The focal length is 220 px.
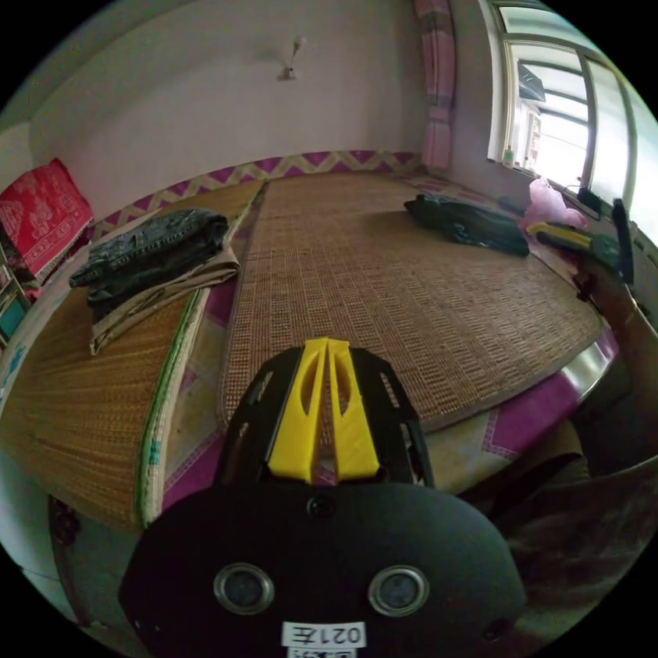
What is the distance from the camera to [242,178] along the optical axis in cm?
193.9

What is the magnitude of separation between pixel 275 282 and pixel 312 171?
85.30 inches

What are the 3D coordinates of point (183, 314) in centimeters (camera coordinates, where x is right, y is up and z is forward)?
(-35.2, 3.8, 46.5)

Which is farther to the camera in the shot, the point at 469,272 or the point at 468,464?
the point at 469,272

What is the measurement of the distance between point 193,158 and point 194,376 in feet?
8.431

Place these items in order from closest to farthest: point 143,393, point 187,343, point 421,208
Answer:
1. point 143,393
2. point 187,343
3. point 421,208

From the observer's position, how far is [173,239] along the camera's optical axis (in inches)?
17.70

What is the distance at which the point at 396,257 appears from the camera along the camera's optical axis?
0.612 metres

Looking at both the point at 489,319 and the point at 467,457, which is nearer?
the point at 467,457

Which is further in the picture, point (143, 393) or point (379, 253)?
point (379, 253)

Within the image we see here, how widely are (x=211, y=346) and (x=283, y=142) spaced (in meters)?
2.377

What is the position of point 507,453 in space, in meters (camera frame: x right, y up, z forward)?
(0.282, -0.194, 0.242)

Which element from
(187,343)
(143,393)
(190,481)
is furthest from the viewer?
(187,343)

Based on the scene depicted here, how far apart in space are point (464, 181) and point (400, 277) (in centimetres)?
208.8

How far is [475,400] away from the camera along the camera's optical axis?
30.1 centimetres

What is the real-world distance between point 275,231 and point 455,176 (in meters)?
2.132

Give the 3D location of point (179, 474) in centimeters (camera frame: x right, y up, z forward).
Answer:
(-23.3, -22.3, 24.8)

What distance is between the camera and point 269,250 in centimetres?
68.0

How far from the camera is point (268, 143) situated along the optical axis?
174.5cm

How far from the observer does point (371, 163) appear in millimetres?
2042

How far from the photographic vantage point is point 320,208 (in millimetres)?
998

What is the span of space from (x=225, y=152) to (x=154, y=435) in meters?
2.593

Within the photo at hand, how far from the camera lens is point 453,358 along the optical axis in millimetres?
360
